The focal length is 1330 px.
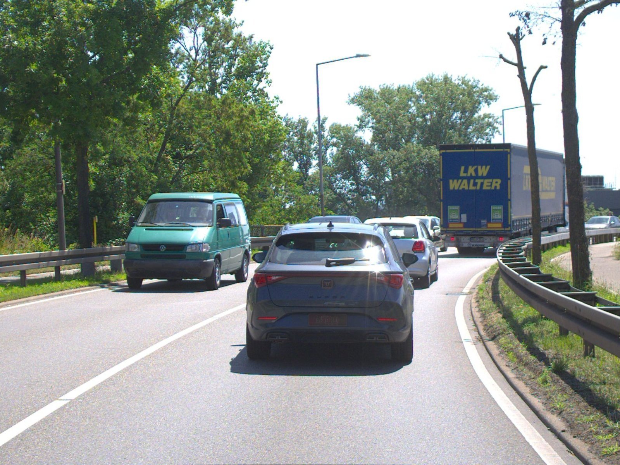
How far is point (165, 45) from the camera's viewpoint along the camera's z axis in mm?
31327

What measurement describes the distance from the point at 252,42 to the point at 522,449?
1628 inches

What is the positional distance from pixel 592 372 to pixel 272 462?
433cm

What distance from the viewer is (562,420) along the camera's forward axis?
9699 mm

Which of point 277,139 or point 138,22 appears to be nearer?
point 138,22

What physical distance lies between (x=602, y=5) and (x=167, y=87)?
669 inches

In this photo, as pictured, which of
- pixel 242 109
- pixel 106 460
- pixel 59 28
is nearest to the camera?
pixel 106 460

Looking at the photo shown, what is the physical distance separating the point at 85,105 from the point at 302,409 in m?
20.9

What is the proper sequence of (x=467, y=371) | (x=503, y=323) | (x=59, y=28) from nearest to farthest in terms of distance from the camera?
1. (x=467, y=371)
2. (x=503, y=323)
3. (x=59, y=28)

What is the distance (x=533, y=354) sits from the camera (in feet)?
44.0

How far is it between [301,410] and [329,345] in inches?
87.0

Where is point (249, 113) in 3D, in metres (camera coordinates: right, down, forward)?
(-2.12, -4.12, 46.24)

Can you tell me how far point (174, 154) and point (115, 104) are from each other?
50.0 ft

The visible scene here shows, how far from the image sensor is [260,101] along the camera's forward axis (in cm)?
5397

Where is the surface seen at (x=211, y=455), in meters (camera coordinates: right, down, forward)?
(-0.64, 1.43, 8.58)

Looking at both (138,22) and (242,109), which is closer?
(138,22)

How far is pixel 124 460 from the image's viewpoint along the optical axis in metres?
8.37

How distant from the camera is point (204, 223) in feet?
88.9

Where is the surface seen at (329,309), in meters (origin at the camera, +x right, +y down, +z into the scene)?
(0.19, 0.73, 12.66)

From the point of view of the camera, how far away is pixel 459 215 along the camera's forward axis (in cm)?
4735

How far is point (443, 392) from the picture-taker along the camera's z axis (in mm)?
11682

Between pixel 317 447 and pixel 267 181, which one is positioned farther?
pixel 267 181

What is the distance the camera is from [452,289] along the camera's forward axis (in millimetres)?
26788
